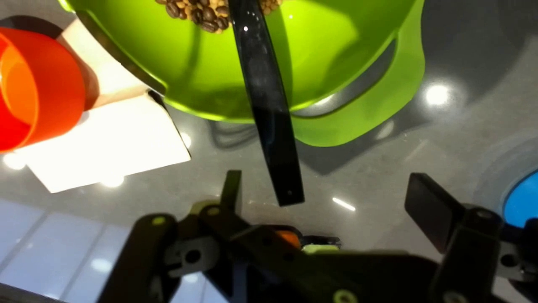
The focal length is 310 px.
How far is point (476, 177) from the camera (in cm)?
32.3
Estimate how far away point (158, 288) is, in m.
0.081
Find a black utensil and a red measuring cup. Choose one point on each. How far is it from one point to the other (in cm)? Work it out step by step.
Black utensil: pixel (269, 113), depth ~ 17.8 cm
Red measuring cup: pixel (62, 84), depth ~ 22.4 cm
Offset in the image plane ~ 15.2 cm
Depth offset = 22.4 - 17.8 = 4.6 cm
Straight-line distance = sqrt(offset in the image plane**2 + depth offset**2) = sqrt(15.2**2 + 4.6**2) = 15.9 cm
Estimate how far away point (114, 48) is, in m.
0.178
